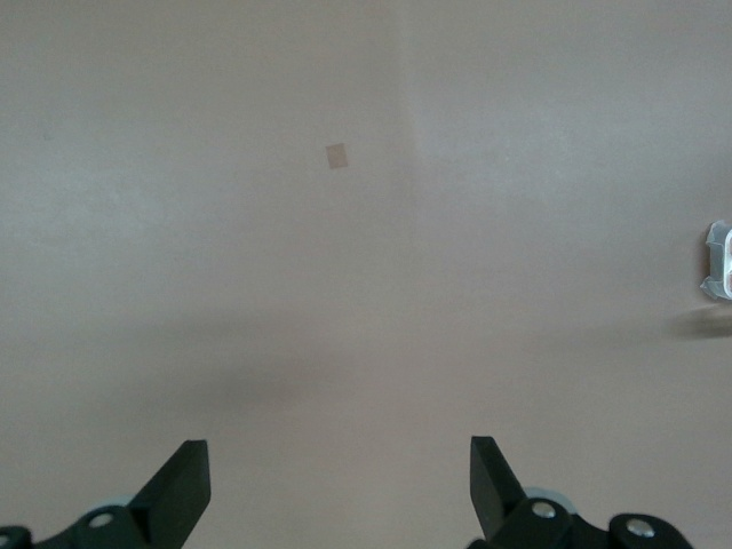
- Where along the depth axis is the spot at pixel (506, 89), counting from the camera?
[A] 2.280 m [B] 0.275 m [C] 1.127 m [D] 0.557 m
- [D]
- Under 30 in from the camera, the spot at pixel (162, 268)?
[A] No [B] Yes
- [B]
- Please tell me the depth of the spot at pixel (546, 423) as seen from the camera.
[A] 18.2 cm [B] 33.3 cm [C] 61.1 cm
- [C]
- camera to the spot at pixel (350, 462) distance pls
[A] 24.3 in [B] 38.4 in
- [A]
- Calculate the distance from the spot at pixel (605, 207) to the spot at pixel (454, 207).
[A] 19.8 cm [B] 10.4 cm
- [A]
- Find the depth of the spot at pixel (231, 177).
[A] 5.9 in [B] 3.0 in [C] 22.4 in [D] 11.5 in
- [C]
